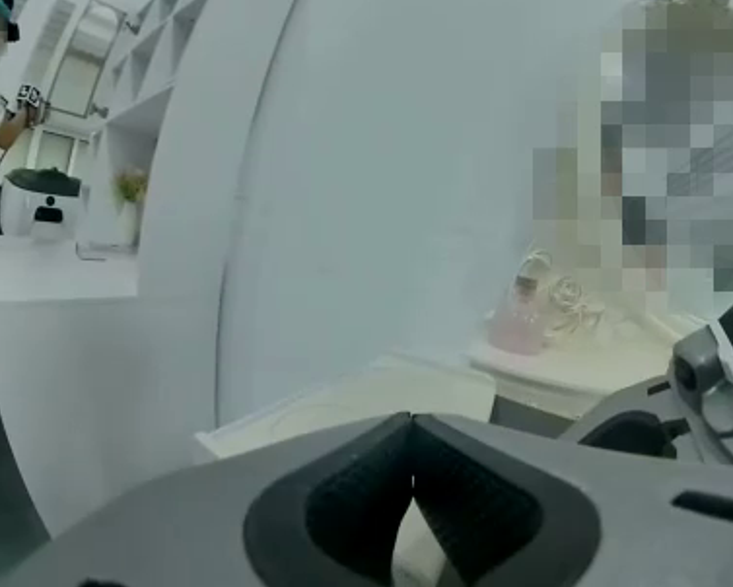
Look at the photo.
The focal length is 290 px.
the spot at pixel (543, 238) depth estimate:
0.40 meters
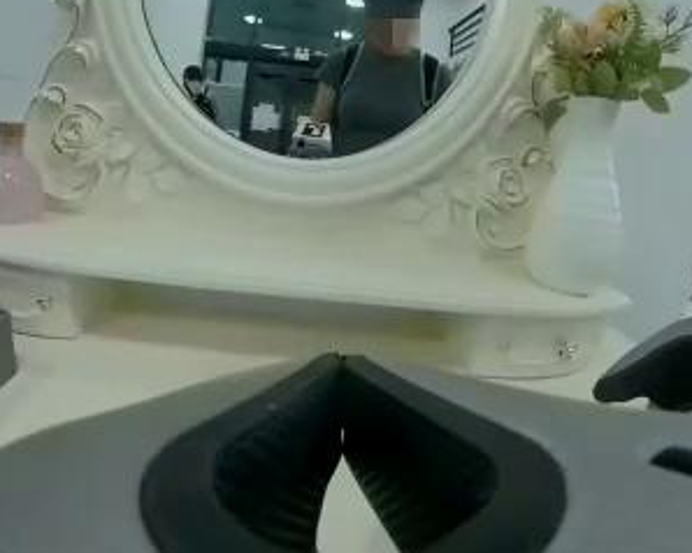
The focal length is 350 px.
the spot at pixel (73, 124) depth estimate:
0.29 meters
